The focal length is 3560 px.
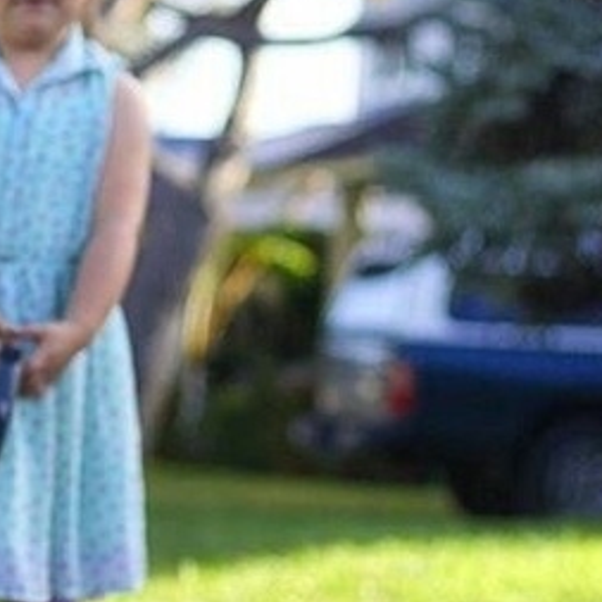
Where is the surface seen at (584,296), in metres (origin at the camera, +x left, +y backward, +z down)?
(-1.71, -21.60, -0.03)

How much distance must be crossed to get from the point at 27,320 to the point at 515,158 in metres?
14.0

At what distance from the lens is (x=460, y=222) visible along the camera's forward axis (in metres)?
20.7

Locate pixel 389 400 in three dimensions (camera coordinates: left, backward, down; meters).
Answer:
(-0.57, -22.95, 0.64)

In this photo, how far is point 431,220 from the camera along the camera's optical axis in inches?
828

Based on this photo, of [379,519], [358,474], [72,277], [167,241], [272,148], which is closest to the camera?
[72,277]

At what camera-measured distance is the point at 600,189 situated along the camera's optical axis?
66.9 ft

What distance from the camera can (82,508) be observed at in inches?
300

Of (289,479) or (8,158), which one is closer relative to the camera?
(8,158)

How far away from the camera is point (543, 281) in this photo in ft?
70.5

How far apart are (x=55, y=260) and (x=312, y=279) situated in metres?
26.2

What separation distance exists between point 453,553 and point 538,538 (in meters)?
1.41

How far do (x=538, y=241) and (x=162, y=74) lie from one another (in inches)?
336

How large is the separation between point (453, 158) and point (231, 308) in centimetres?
1262

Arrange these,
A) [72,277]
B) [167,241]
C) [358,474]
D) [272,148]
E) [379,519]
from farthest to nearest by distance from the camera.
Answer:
1. [272,148]
2. [358,474]
3. [167,241]
4. [379,519]
5. [72,277]

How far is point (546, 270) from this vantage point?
21.4 m

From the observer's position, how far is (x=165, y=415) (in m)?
33.0

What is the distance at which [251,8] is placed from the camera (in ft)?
88.6

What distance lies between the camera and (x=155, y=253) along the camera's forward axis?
2496 centimetres

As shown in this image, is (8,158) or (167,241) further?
(167,241)

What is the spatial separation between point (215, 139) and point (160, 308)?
2979mm

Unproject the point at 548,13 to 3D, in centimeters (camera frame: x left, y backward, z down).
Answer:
(-144, -2096, -168)

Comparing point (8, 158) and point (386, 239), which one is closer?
point (8, 158)
